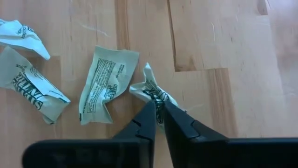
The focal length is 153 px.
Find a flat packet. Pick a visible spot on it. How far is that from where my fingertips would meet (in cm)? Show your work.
Where the fingertips would meet: at (162, 108), depth ≈ 10.9 cm
Flat packet: at (105, 84), depth ≈ 10.9 cm
Ahead = object depth - fingertip depth = 10.9 - 10.9 = 0.0 cm
Right of the fingertips ≈ -4.2 cm
Down from the fingertips ≈ -1.8 cm
Total distance = √(ahead² + right² + down²) = √(0.0² + (-4.2)² + (-1.8)²) = 4.6 cm
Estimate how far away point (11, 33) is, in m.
0.099
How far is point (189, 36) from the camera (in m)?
0.124
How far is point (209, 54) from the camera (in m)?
0.123
